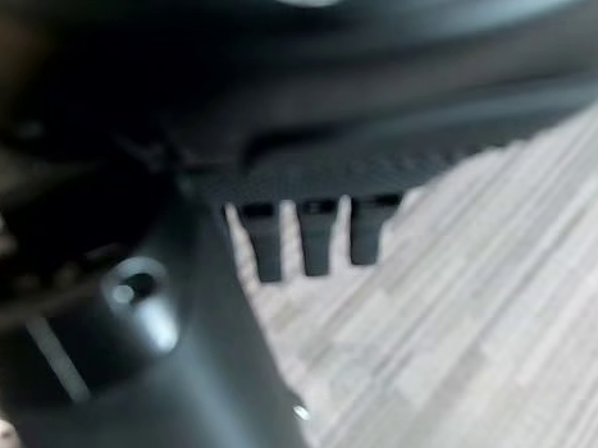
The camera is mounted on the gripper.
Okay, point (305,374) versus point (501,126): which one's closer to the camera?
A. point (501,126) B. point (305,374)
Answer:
A.
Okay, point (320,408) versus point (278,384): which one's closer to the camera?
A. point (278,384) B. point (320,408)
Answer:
A.
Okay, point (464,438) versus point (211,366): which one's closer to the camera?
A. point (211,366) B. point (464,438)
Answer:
A.
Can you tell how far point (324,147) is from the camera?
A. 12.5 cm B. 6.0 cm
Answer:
B.
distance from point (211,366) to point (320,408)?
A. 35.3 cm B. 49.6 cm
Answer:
B.
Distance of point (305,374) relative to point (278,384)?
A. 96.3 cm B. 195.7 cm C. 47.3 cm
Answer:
C.
